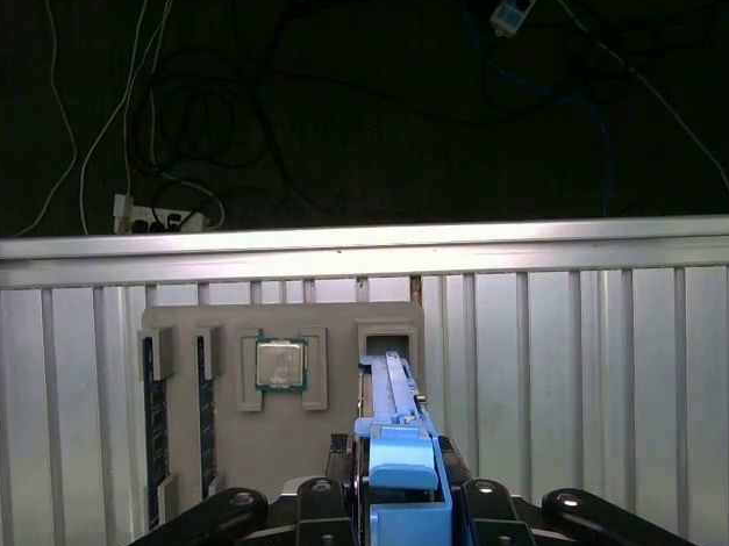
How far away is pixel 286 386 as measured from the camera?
32.6 centimetres

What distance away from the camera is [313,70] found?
117.7cm

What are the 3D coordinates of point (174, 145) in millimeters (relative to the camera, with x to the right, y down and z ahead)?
(-490, -329, 1188)

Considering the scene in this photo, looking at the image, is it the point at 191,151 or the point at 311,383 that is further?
the point at 191,151

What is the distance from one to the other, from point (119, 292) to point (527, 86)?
1142 millimetres

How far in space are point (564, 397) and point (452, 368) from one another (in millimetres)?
88

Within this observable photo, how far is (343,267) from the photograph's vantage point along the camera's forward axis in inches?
13.60

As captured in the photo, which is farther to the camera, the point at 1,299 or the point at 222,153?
the point at 222,153

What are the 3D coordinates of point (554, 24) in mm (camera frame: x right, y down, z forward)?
(487, -638, 1173)

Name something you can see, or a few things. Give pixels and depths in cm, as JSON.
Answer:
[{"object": "grey parts tray", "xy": [286, 440], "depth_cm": 33.7}, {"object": "processor chip", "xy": [280, 365], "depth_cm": 32.5}, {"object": "disk", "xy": [397, 400], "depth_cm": 16.9}]

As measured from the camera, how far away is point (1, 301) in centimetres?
34.6

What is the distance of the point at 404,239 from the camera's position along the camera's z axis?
0.344 m

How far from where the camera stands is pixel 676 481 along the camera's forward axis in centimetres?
34.6

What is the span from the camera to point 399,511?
0.356 ft

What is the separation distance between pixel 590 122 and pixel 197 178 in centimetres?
102.5

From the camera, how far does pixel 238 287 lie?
0.345 m

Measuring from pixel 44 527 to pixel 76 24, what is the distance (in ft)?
4.270
